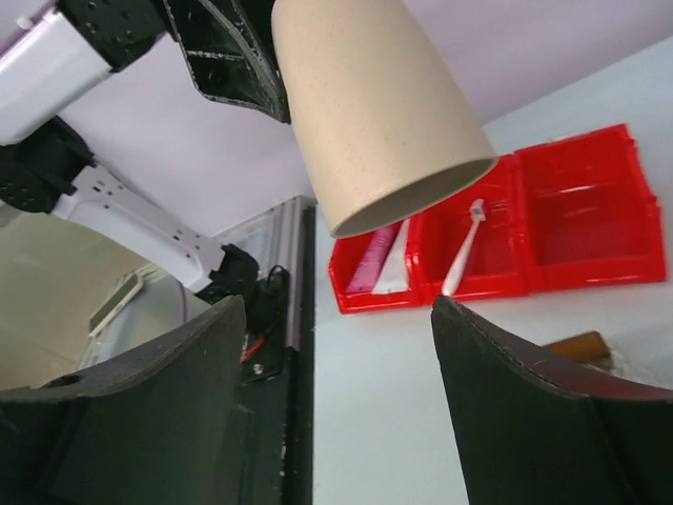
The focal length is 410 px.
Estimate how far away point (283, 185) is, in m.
0.845
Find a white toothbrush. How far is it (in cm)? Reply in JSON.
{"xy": [452, 281], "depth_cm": 46.4}
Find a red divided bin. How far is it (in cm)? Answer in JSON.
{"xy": [573, 221], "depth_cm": 49.2}
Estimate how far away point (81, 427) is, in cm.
5.6
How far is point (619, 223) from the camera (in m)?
0.460
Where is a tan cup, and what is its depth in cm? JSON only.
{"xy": [391, 137], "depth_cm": 14.7}
